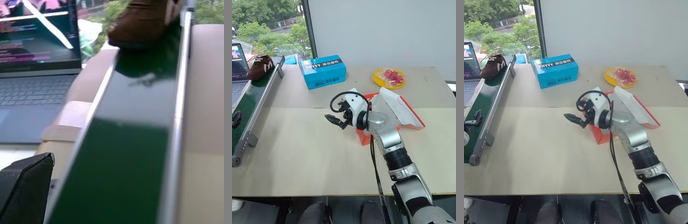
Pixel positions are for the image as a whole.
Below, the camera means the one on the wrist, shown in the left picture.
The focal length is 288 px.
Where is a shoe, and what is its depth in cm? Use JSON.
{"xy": [145, 7], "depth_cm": 36.7}
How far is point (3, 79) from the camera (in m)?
0.658
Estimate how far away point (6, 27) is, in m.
0.642
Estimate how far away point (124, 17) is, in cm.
37.0
